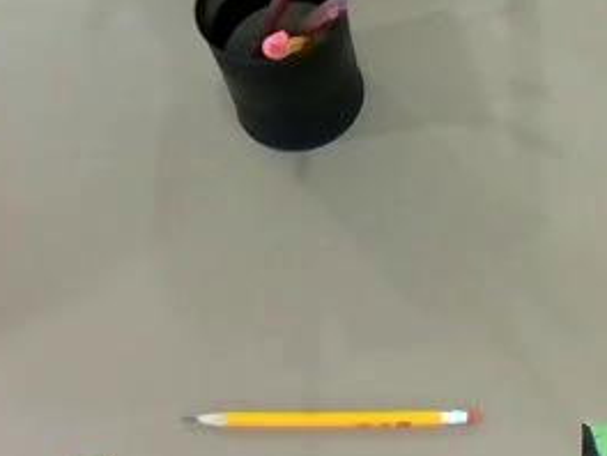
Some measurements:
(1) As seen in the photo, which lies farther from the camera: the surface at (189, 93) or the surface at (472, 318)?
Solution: My answer is the surface at (189, 93).
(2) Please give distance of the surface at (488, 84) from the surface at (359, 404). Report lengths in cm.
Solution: I get 21.3 centimeters.
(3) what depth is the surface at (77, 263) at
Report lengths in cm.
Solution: About 50.7 centimeters.
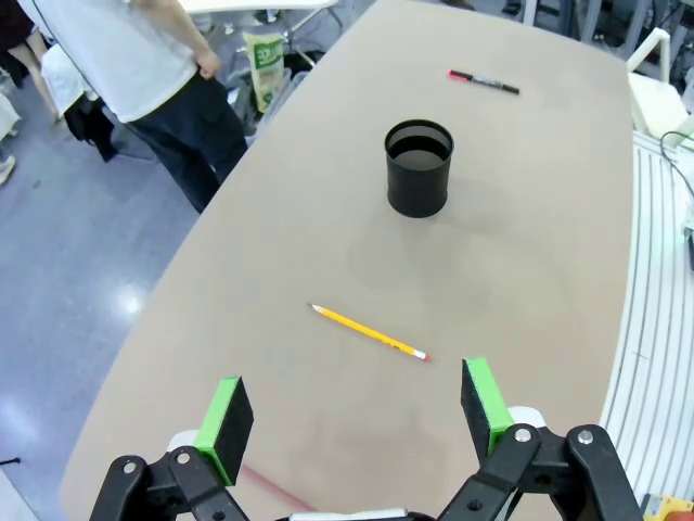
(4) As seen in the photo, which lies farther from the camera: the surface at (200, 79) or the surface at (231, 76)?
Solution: My answer is the surface at (231, 76).
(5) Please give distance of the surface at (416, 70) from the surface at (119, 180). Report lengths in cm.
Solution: I get 199.8 centimeters.
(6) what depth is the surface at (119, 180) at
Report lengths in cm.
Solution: About 199.8 centimeters.
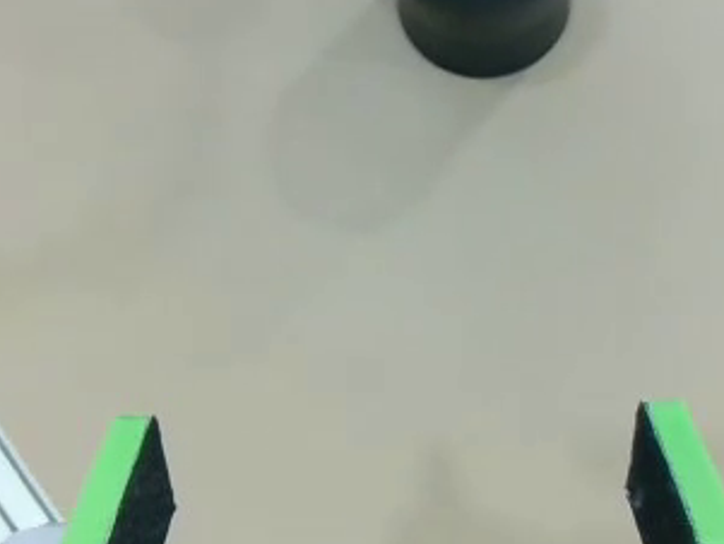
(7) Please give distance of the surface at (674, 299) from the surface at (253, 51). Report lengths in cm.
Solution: I get 22.7 centimeters.
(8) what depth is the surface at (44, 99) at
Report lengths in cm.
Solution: About 42.5 centimeters.
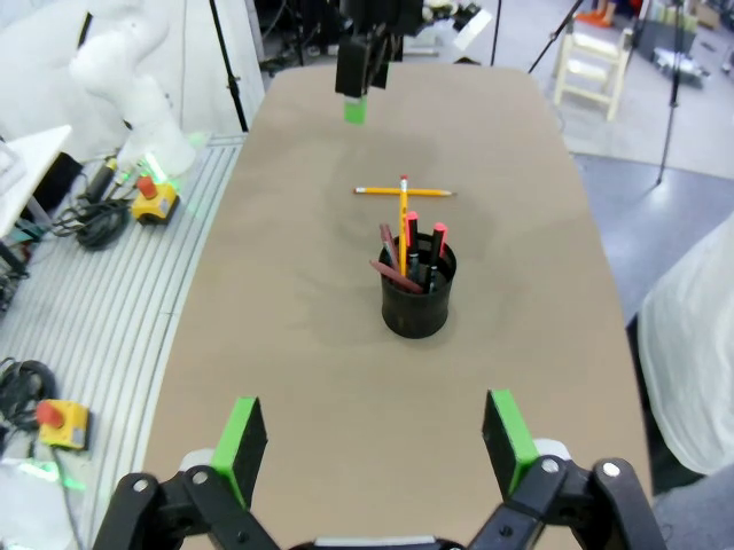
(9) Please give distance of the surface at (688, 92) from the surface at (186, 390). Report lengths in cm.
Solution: I get 414.4 centimeters.
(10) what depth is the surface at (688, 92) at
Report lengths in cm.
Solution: About 257.5 centimeters.
